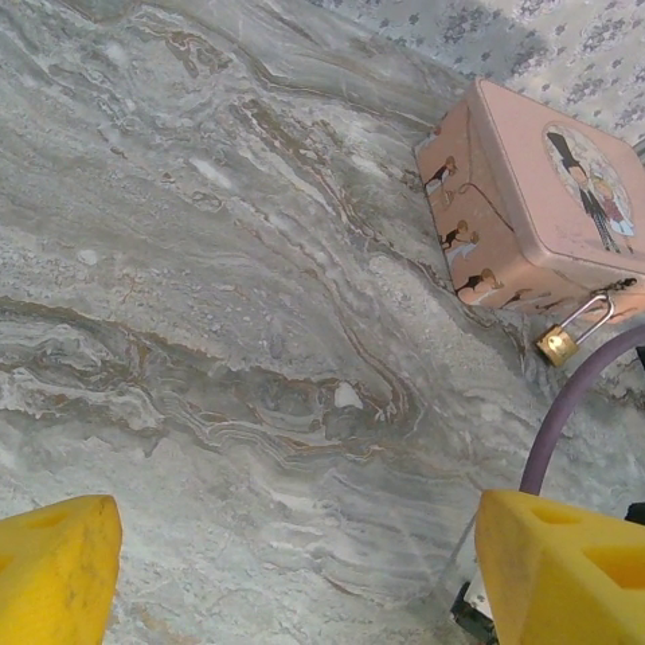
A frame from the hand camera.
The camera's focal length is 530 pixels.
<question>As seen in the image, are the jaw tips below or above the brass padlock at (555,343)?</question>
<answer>Below</answer>
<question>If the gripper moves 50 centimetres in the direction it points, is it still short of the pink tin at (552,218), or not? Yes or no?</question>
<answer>No</answer>
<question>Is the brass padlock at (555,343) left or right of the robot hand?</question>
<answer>right</answer>
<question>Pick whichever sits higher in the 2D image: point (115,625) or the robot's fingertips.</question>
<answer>The robot's fingertips</answer>
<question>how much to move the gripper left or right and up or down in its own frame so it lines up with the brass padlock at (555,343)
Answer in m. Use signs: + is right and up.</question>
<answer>(0.225, -0.139)</answer>
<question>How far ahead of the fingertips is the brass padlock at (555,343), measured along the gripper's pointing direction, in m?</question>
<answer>0.334</answer>
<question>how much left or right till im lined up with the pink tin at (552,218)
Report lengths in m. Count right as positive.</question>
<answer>0.197</answer>
